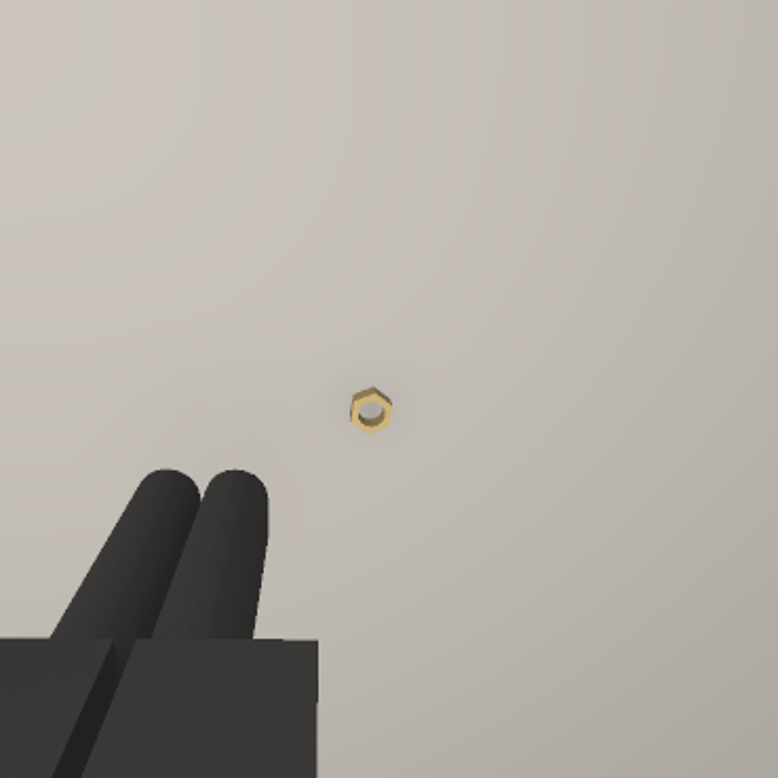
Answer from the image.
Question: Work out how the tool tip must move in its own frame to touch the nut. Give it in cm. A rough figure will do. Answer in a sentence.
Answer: The hand-frame displacement from the fingertips to the nut is 4 cm right, 1 cm up and 3 cm forward.

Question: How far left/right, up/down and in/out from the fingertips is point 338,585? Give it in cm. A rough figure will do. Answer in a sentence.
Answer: The move that takes the tool tip to point 338,585, in its own frame, is 3 cm right, 4 cm down and 3 cm forward.

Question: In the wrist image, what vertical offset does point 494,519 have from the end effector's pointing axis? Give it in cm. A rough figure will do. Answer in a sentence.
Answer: In the eye-in-hand camera, the up/down gap between the gripper's aim and point 494,519 is 2 cm down.

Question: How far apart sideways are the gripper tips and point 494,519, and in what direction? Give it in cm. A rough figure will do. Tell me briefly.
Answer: Measured left/right from the fingertips, point 494,519 sits 7 cm right.

